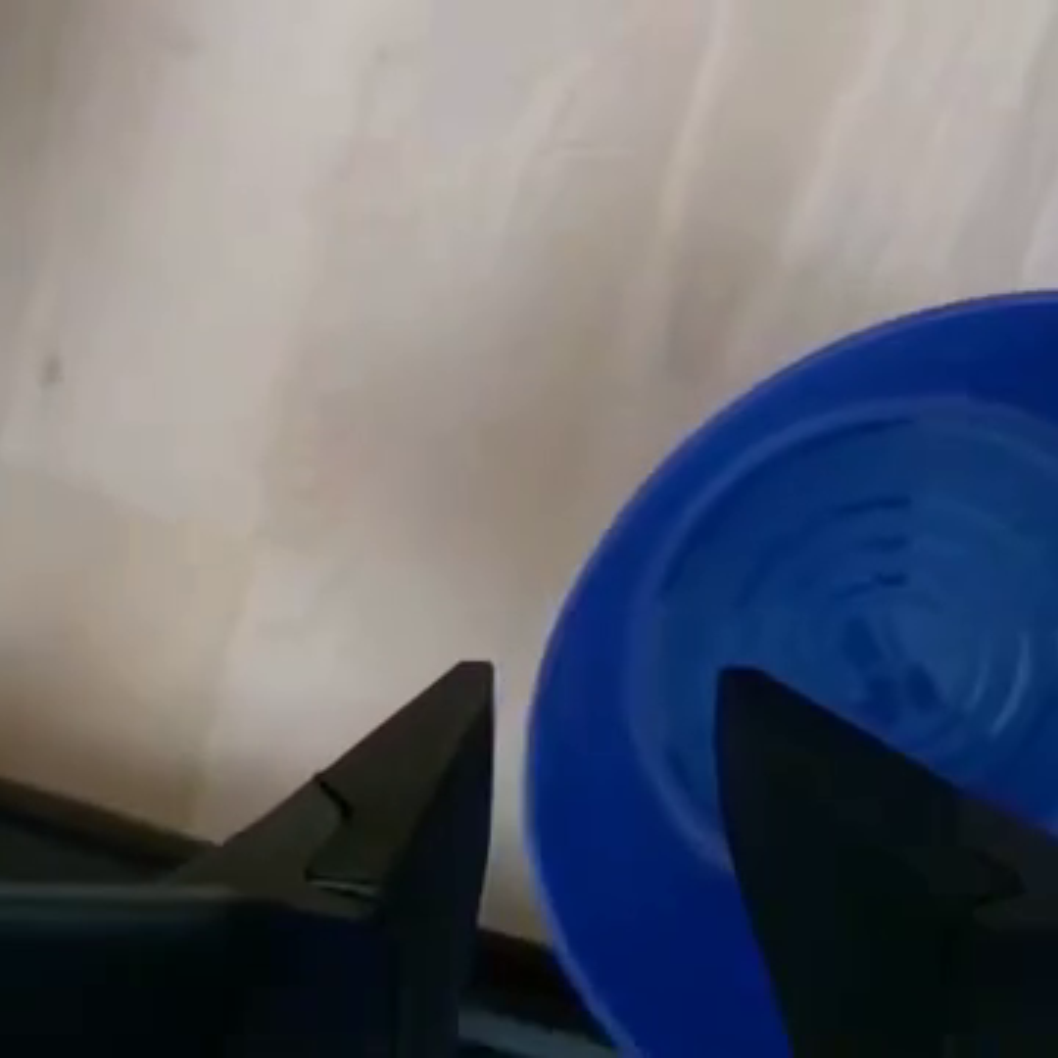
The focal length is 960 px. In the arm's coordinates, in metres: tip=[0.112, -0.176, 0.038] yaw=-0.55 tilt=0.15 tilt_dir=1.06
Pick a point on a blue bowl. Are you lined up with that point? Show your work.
Blue bowl: pixel (1056, 524)
Going straight down, the gripper lands at: (576, 584)
Gap right in the picture ≈ 0.074 m
Gap up in the picture ≈ 0.014 m
Picture right, in the arm's axes = (cos(yaw), sin(yaw)) = (cos(-0.55), sin(-0.55)) = (0.853, -0.523)
Picture up, in the arm's axes = (-sin(yaw), cos(yaw)) = (0.523, 0.853)
Move = gap right × picture right + gap up × picture up = 0.074 × (0.853, -0.523) + 0.014 × (0.523, 0.853) = (0.070, -0.027) m
Target = tip + move = (0.112, -0.176) + (0.070, -0.027) = (0.182, -0.203) m
Distance to move = √(0.070² + (-0.027)²) = 0.075 m
Lined up (within 0.02 m)? 0.075 ≥ 0.02, so no
